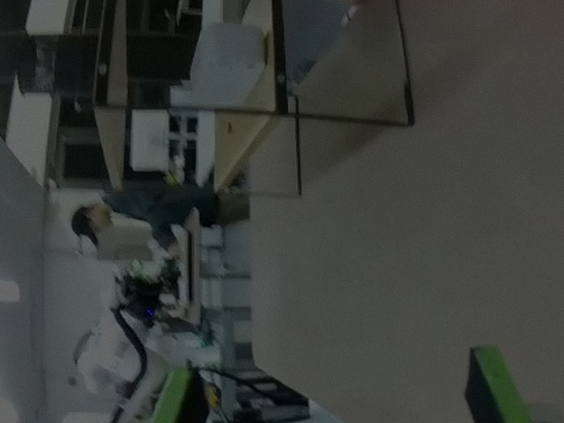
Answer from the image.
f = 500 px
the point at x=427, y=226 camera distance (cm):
52.4
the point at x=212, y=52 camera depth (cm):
57.8
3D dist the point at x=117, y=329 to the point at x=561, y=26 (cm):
116.4
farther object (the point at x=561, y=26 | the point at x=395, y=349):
point at x=395, y=349
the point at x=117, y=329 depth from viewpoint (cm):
119.0
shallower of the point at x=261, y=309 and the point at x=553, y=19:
point at x=553, y=19
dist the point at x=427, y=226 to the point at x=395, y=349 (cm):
16.2
